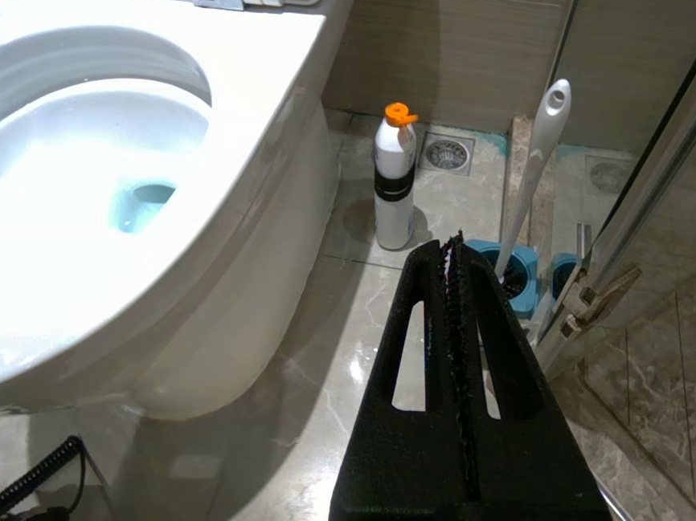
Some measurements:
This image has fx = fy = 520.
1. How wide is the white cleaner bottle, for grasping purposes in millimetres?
59 millimetres
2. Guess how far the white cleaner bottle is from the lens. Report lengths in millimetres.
711 millimetres
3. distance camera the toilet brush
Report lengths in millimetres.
476 millimetres
